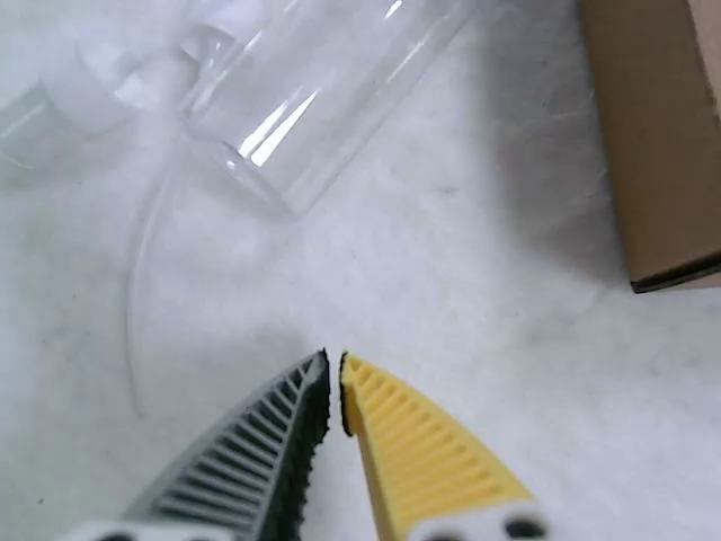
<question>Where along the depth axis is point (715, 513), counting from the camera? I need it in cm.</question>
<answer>It's about 16.2cm away.</answer>
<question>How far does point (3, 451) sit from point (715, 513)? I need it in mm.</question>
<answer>approx 238mm</answer>
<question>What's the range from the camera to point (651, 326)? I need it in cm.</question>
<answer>Close to 17.2cm.</answer>
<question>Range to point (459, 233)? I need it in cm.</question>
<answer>Roughly 18.4cm.</answer>
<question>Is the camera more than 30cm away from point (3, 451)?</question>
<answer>no</answer>
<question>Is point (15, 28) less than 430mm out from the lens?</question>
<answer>yes</answer>
